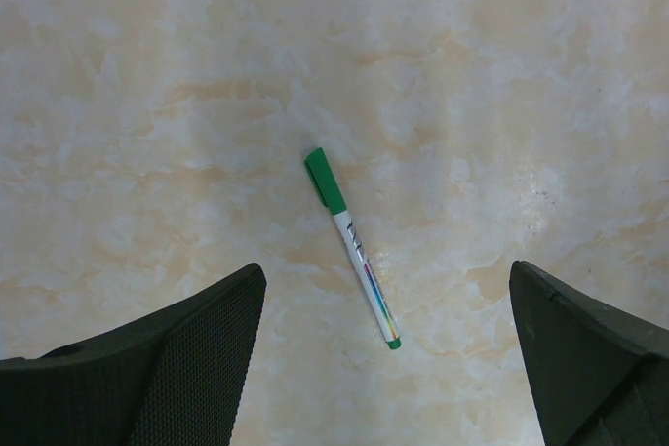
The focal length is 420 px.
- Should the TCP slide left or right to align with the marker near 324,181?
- It's left for the marker near 324,181.
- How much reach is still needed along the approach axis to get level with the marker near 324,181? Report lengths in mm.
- Around 107 millimetres forward.
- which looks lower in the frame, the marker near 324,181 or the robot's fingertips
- The robot's fingertips are lower in the frame.
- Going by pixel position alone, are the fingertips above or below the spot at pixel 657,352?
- In the image, the fingertips are above the spot at pixel 657,352.
